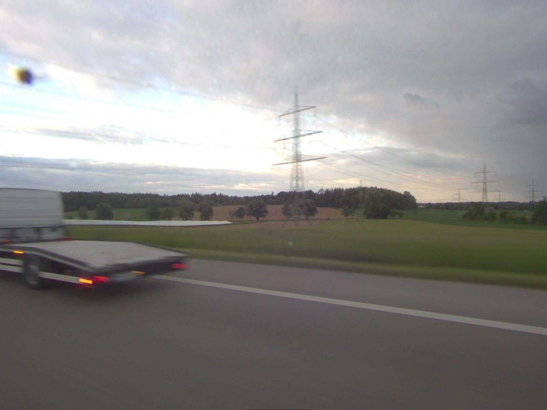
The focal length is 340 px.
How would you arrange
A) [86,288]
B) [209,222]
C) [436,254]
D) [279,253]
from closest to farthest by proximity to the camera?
1. [86,288]
2. [436,254]
3. [279,253]
4. [209,222]

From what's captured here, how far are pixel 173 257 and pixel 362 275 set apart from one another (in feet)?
15.1

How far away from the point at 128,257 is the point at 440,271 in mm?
7003

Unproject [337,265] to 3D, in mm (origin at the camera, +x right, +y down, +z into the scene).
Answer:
(1794, 1622, 9251)

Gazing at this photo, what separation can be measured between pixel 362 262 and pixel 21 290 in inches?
346

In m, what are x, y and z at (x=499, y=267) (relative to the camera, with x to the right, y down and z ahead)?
(6.01, 1.60, 8.76)

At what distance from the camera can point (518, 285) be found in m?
6.89

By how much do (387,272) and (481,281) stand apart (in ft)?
6.60

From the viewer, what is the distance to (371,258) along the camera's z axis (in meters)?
10.6

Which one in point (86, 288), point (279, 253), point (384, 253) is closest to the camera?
point (86, 288)

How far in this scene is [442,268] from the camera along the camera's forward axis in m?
9.02

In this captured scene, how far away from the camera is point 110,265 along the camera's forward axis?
5302 mm

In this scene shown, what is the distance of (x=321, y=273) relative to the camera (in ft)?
27.9

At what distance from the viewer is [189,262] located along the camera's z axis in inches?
236

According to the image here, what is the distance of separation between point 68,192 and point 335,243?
878 cm

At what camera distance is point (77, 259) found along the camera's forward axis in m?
5.72

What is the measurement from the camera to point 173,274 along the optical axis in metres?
5.72

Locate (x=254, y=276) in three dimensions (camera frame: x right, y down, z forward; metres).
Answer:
(-0.46, 1.68, 8.22)

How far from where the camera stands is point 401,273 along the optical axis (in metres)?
8.22

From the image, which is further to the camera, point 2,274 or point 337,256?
point 337,256

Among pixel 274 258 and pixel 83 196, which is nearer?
pixel 83 196

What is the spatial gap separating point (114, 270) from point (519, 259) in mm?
9672
